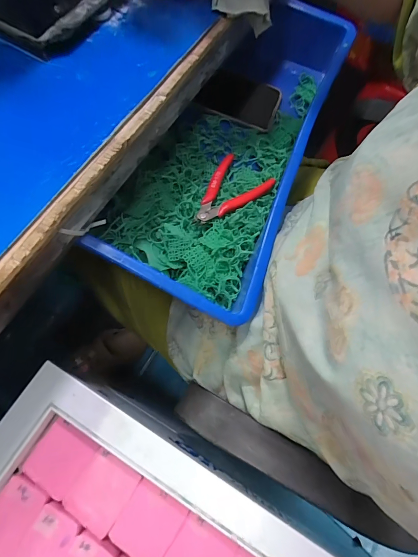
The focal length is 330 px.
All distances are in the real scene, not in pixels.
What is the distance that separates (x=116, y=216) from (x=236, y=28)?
0.807 feet

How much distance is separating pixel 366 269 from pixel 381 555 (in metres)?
0.32

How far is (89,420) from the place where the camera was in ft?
1.14

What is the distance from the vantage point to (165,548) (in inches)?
12.96

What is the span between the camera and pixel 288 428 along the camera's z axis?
33.3 centimetres

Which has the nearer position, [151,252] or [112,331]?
[151,252]

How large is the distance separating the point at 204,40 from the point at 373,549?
542 mm

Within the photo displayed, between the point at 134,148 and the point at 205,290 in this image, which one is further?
the point at 205,290

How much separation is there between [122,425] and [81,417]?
46mm

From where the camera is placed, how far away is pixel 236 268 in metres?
0.39

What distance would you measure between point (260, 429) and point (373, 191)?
0.26m

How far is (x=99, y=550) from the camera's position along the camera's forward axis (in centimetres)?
32.2

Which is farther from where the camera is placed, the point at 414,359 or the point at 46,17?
the point at 46,17

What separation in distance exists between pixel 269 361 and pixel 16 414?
273 millimetres

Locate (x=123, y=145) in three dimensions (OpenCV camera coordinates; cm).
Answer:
(-7.5, -11.7, 28.7)

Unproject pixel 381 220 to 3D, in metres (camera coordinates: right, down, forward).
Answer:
(0.116, -0.039, 0.221)

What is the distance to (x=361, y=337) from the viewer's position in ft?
0.65

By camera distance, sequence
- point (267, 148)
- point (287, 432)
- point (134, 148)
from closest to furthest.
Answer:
point (134, 148)
point (287, 432)
point (267, 148)

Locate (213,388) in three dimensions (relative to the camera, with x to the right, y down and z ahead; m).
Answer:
(0.006, 0.142, 0.421)

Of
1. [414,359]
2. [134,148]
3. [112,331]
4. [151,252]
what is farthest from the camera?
[112,331]

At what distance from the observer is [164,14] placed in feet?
1.10

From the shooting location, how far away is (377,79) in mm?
682

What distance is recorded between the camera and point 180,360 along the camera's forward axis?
0.45m
